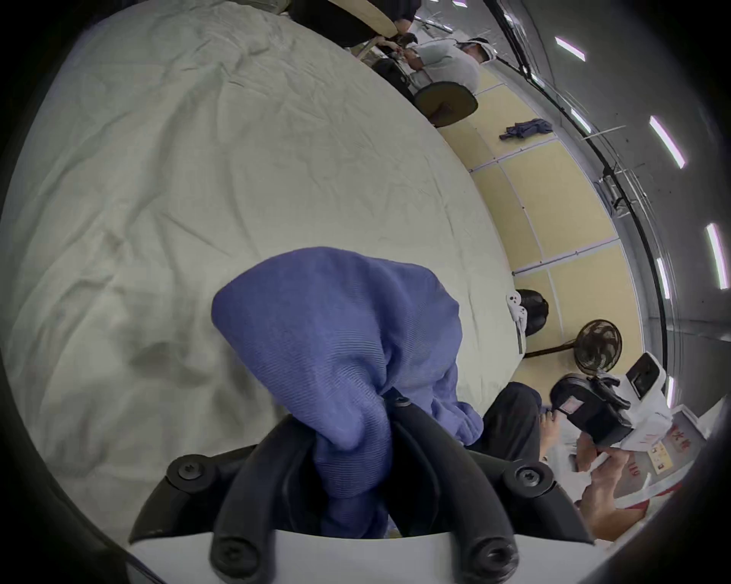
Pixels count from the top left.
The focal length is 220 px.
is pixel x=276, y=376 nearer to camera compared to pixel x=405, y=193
Yes.
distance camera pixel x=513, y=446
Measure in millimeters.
The photo places pixel x=513, y=446 at a depth of 294 millimeters.
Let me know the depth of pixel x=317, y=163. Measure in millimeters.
The camera sees pixel x=317, y=163 at a depth of 183 millimeters.
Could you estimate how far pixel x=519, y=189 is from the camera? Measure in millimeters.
The photo places pixel x=519, y=189 at a depth of 1309 millimeters.
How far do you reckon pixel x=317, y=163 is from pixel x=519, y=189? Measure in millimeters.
In the real scene, pixel x=317, y=163 and pixel x=519, y=189 are separated by 1838 millimeters, point to point.
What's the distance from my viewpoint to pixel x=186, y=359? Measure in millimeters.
From the lens, pixel x=186, y=359 is about 82 millimeters away.
